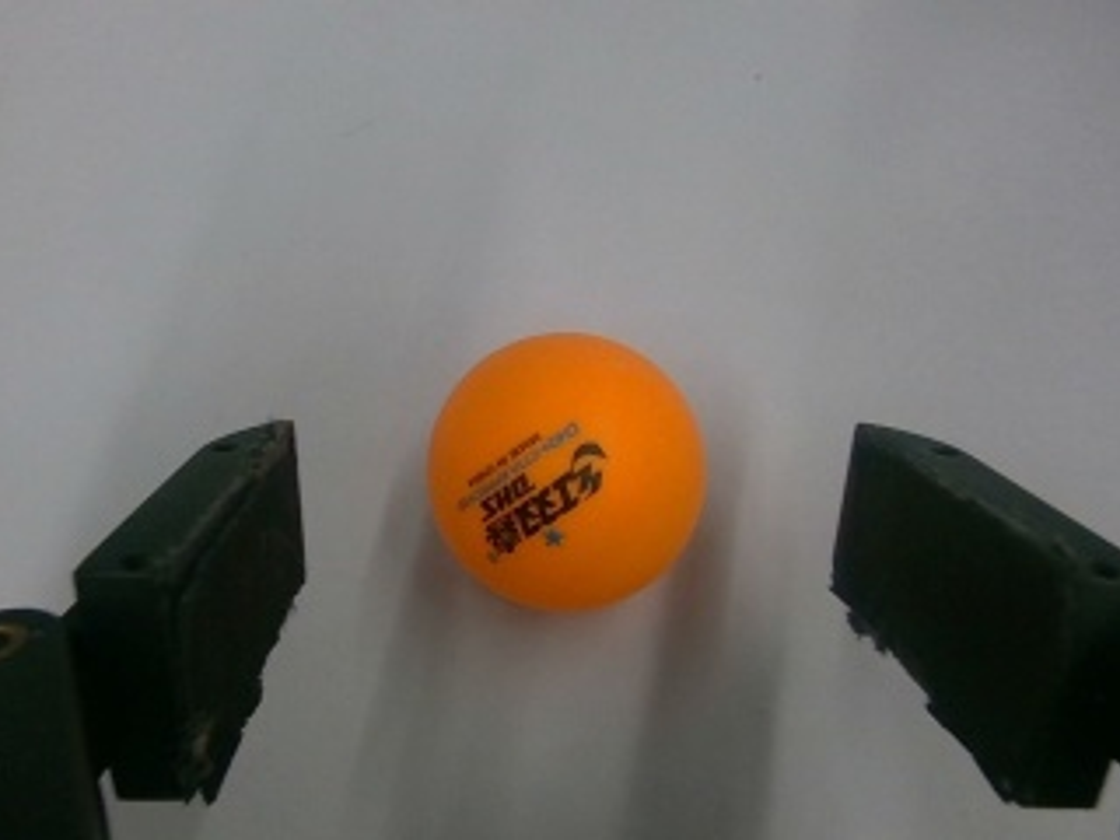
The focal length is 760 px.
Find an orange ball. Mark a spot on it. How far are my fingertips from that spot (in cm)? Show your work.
Where the fingertips would meet: at (569, 470), depth: about 11.4 cm
Orange ball: at (568, 449), depth: about 9.7 cm
Ahead = object depth - fingertip depth = 9.7 - 11.4 = -1.7 cm
Right of the fingertips: about -0.1 cm
Down from the fingertips: about -0.4 cm
Distance = sqrt(ahead^2 + right^2 + down^2) = sqrt((-1.7)^2 + (-0.1)^2 + (-0.4)^2) = 1.7 cm
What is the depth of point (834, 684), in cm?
12.1
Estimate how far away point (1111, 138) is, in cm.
15.1
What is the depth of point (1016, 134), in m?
0.153
